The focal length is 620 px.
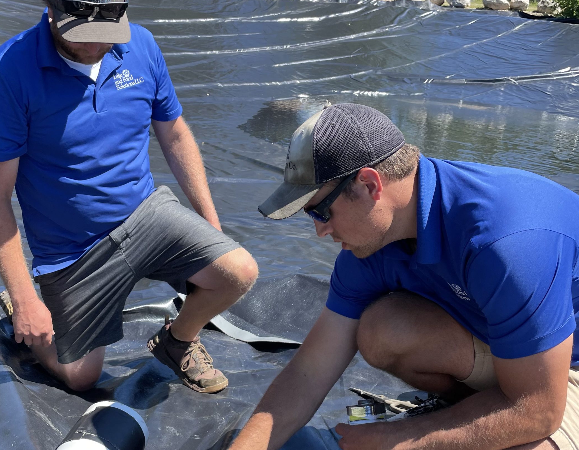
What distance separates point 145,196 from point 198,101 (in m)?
4.10

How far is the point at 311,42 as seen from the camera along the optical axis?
834 cm

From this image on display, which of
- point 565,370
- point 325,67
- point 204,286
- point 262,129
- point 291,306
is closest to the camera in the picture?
point 565,370

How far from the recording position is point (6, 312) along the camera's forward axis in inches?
86.7

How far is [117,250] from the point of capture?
7.03ft

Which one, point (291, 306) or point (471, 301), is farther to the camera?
point (291, 306)

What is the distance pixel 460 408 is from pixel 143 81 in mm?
1507

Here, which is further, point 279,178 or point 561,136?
point 561,136

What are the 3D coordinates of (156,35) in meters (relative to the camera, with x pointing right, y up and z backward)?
(-1.61, 2.29, -7.44)

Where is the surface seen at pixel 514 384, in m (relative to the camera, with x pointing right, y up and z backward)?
(0.53, -0.37, -1.46)

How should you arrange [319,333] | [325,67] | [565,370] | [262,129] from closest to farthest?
[565,370], [319,333], [262,129], [325,67]

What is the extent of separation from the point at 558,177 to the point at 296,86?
3.59 m

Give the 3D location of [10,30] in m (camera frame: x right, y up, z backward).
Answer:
(-3.05, 2.13, -6.70)

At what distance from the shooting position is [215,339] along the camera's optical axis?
2.52m

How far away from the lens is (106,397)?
6.75 ft

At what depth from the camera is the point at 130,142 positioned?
2.15 metres

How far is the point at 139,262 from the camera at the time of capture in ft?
7.20

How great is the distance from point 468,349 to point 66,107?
4.72 feet

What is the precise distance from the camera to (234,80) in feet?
22.9

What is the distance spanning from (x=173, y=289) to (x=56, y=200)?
840 mm

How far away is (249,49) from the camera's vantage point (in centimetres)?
776

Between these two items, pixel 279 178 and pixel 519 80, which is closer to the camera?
pixel 279 178

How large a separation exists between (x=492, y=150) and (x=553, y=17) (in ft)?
18.5
